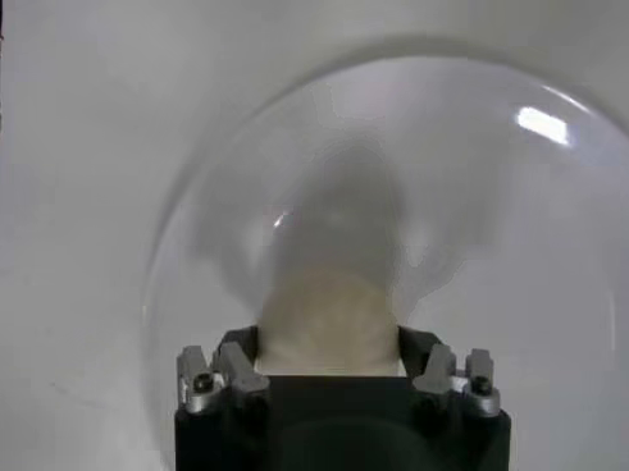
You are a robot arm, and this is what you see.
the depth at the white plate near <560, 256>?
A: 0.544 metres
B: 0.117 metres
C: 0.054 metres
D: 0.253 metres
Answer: D
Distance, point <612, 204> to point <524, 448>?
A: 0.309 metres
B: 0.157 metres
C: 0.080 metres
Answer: B
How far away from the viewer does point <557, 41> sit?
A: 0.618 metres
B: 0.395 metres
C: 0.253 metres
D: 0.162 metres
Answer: C
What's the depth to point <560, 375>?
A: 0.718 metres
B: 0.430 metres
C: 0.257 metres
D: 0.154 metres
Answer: C
